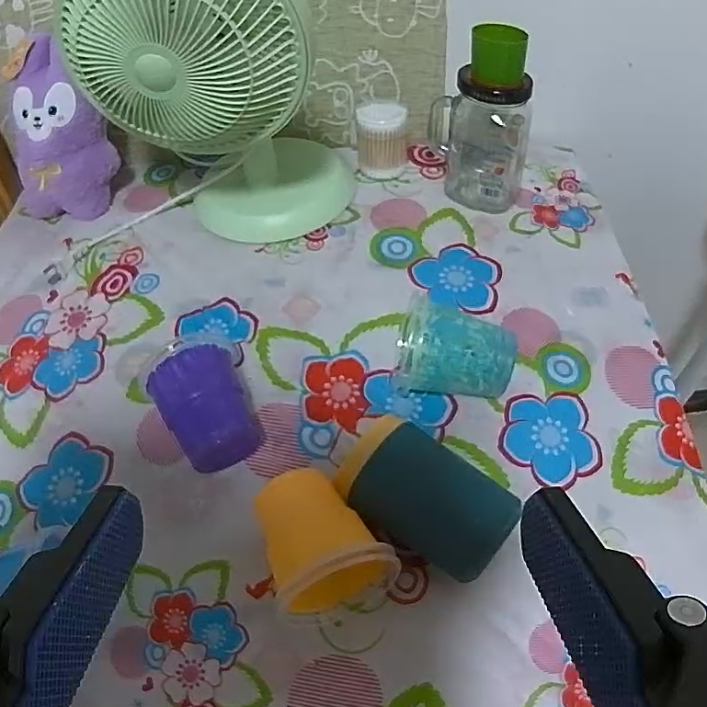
Input: Find the purple cup. Give the pixel, then the depth in cm.
Output: [205, 399], 37.7 centimetres
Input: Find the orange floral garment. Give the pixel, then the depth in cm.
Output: I can't find the orange floral garment in this picture.
Input: Locate a yellow cup and estimate the distance from the camera (cm).
Output: [323, 547], 29.6 centimetres
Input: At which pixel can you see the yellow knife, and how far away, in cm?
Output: I can't see the yellow knife here.
Input: The dark green cup — depth (cm)?
Output: Approximately 32.1 centimetres.
